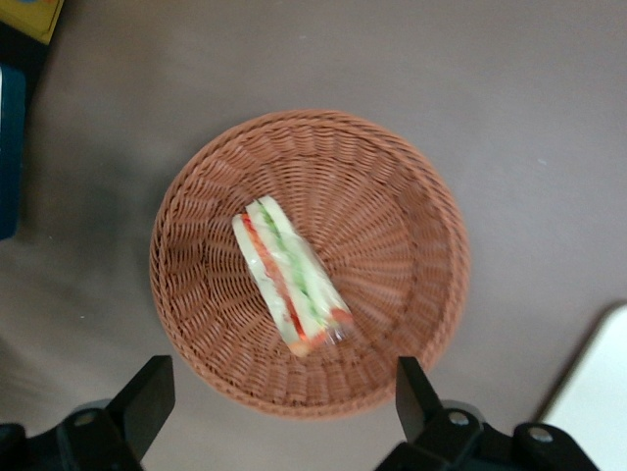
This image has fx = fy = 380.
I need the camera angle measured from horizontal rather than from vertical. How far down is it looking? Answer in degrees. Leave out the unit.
81
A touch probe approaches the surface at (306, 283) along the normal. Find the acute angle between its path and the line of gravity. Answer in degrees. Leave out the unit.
46
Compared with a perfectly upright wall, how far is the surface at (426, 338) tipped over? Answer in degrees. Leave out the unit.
31
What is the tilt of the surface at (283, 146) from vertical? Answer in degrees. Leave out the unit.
29
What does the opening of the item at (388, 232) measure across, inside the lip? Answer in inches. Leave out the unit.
10.8
